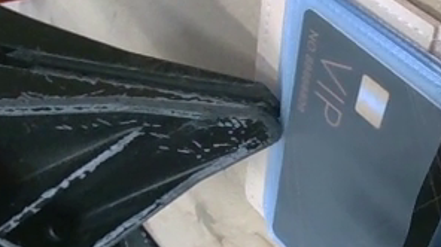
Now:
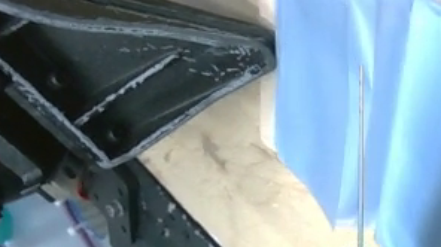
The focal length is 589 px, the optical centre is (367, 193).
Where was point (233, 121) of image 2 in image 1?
[234, 200]
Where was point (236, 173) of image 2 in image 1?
out of view
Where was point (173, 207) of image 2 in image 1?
out of view
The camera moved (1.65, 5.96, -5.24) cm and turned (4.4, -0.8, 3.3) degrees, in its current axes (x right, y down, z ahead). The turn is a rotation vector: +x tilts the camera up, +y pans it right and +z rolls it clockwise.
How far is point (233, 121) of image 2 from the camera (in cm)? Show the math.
In image 1: (234, 200)
Lens distortion: small
With the camera's turn undone = (234, 200) rotated by (-4.4, 0.8, -3.3) degrees = (244, 253)
Shift in y = 253 − 121 = 132 px
Pixels from centre = 253 − 193 = 60 px
Depth = (focal length × move down − pixels from centre × move ahead) ÷ shift = (589 × 5.96 − 60 × (-5.24)) ÷ 132 = (3510.44 − (-314.4)) ÷ 132 = 3824.84 ÷ 132 = 29.0 cm
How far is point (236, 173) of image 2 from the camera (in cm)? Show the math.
In image 1: out of view, so can't triangulate
Depth ≈ 30.6 cm
